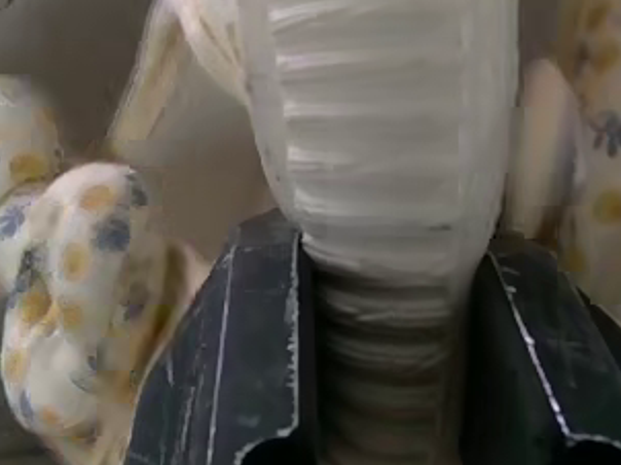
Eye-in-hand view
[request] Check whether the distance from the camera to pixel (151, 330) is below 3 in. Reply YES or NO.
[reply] NO
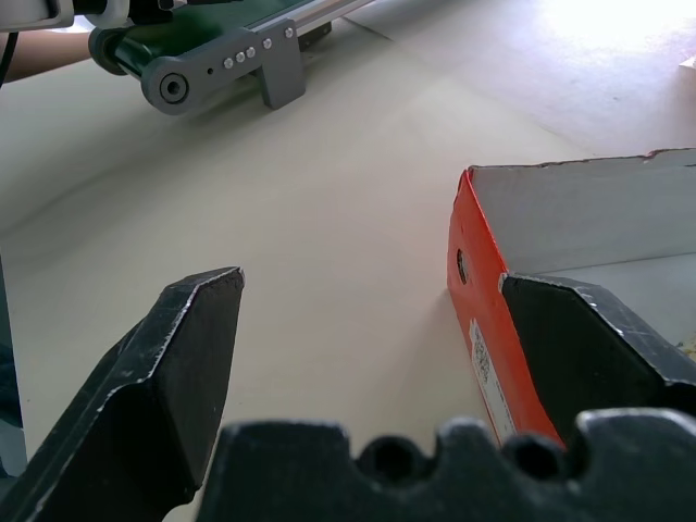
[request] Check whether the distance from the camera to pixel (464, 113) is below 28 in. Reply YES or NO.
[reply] YES
